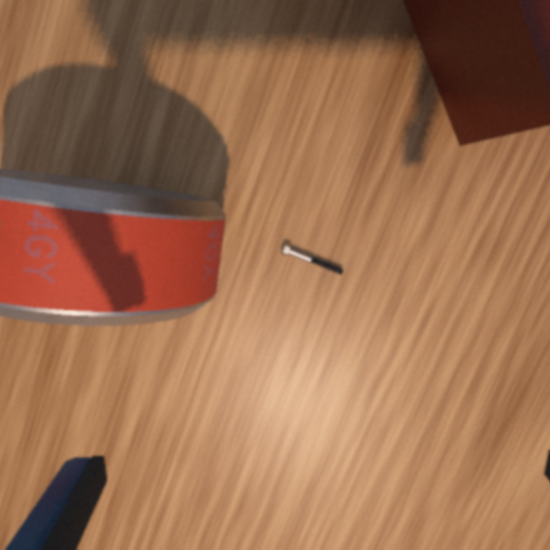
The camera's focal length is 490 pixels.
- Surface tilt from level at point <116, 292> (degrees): 30
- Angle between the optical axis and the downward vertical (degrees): 10
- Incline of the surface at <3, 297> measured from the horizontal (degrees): 7
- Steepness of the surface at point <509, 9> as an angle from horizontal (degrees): 90
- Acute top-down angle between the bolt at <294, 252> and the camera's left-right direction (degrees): 22
